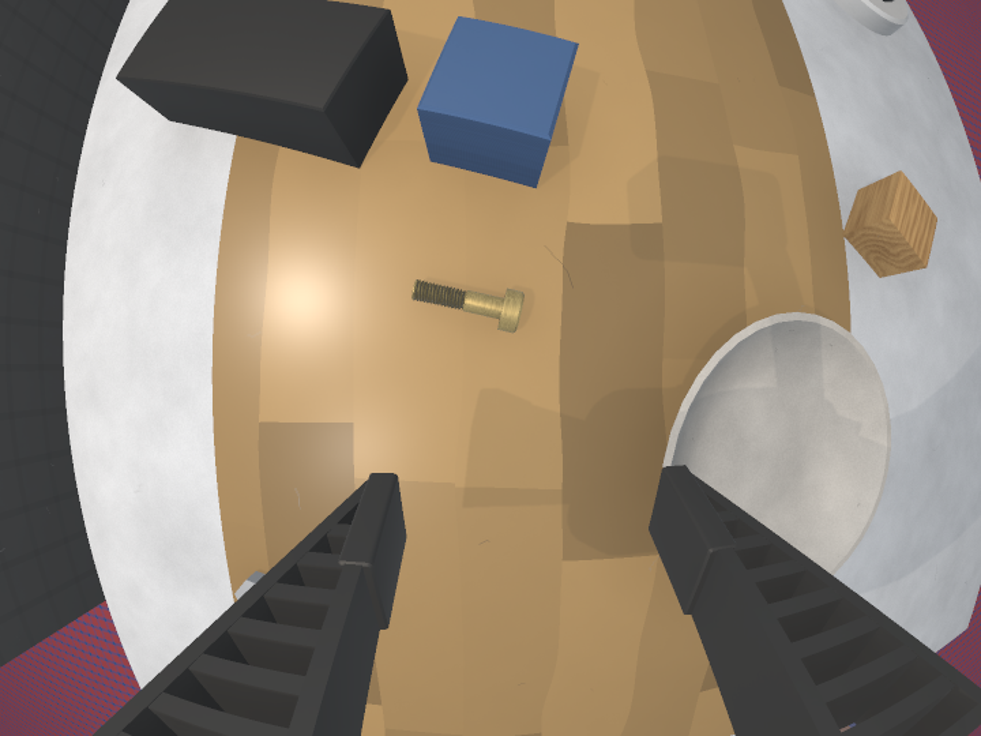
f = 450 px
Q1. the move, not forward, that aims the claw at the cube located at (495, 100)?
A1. It needs 0 inches to the left and 4 inches up.

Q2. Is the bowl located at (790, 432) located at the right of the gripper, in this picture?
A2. yes

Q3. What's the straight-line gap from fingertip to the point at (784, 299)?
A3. About 6 inches straight-line.

